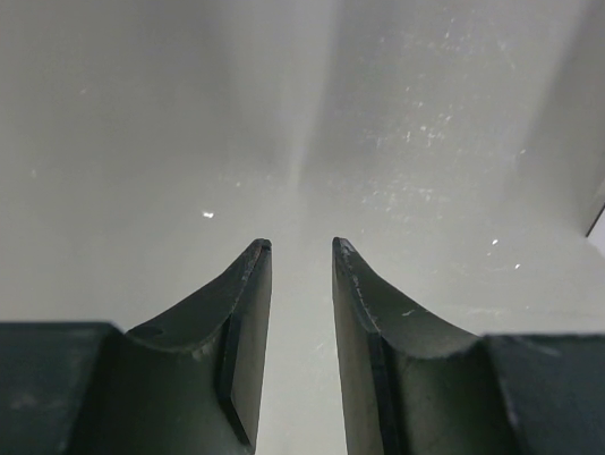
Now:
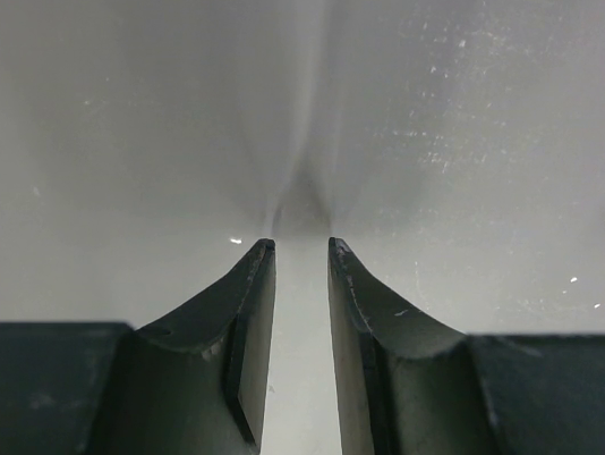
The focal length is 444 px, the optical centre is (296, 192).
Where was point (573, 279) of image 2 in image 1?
[495, 241]
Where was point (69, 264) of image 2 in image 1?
[56, 241]
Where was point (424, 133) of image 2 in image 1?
[359, 111]
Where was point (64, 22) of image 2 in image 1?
[65, 19]
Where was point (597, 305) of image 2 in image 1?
[518, 266]
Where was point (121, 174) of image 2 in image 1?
[107, 152]
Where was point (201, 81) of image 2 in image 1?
[176, 69]
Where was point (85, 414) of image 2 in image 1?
on the gripper
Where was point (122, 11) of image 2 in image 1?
[114, 11]
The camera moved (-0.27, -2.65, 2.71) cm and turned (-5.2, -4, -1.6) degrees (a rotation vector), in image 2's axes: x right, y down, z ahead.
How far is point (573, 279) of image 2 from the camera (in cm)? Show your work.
Same point in image 1: (495, 241)
Lens distortion: small
Without the rotation = (495, 241) rotated by (5.2, 4, 1.6) degrees = (531, 208)
Disparity in y = 208 - 279 = -71 px
Pixels from centre = 208 - 192 = 16 px
Depth = (focal length × move down - pixels from centre × move ahead) / disparity = (444 × (-2.65) - 16 × 2.71) / (-71) = (-1176.6 - 43.36) / (-71) = -1219.96 / (-71) = 17.2 cm
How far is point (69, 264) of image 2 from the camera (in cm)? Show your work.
Same point in image 1: (56, 241)
Lens distortion: small
Without the rotation = (56, 241) rotated by (5.2, 4, 1.6) degrees = (95, 194)
Disparity in y = 194 - 264 = -70 px
Pixels from centre = 194 - 192 = 2 px
Depth = (focal length × move down - pixels from centre × move ahead) / disparity = (444 × (-2.65) - 2 × 2.71) / (-70) = (-1176.6 - 5.42) / (-70) = -1182.02 / (-70) = 16.9 cm
